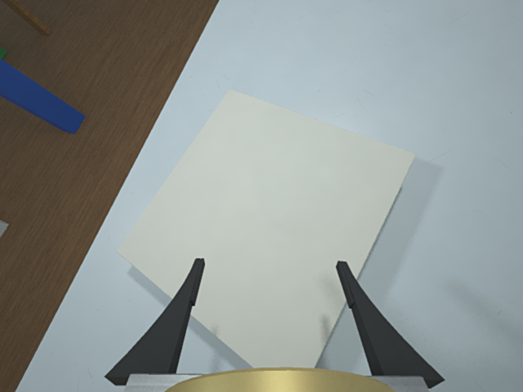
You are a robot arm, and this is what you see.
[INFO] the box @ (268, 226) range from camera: 200mm
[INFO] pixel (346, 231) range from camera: 185mm
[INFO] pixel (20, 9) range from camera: 1529mm
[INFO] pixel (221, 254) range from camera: 200mm
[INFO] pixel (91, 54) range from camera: 1501mm
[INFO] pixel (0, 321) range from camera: 988mm
